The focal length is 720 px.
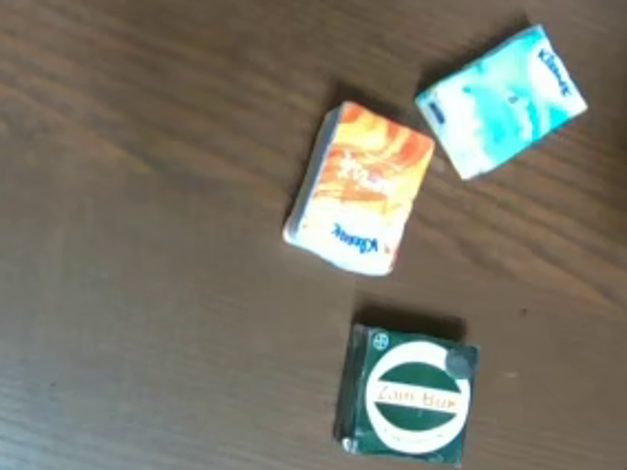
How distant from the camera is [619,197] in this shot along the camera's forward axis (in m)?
0.432

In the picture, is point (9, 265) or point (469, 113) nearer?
point (9, 265)

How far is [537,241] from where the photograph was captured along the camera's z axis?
1.359ft

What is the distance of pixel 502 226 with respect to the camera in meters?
0.408

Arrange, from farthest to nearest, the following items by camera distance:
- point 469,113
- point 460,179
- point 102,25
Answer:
point 460,179 > point 469,113 > point 102,25

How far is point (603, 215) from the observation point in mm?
428

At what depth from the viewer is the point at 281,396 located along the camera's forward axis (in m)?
0.365

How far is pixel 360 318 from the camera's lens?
0.380 metres

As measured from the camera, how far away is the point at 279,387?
36.5 cm

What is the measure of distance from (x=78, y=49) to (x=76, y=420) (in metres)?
0.180

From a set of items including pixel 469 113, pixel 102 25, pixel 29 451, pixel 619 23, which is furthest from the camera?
pixel 619 23

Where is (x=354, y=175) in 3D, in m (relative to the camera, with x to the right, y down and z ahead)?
(0.019, -0.029, 0.352)

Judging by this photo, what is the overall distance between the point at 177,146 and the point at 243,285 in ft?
0.254

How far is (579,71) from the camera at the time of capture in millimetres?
429

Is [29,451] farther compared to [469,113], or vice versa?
[469,113]

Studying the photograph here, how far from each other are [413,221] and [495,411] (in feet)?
0.376

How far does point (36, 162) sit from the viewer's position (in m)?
0.336

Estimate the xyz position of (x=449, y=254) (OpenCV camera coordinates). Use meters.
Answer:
(0.073, 0.011, 0.397)

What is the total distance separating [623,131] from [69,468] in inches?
14.14

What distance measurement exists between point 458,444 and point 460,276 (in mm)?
89

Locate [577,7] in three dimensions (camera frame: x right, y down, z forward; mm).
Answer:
(151, -131, 431)

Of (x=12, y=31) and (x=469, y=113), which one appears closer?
(x=12, y=31)

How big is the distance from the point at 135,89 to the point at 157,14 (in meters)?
0.040
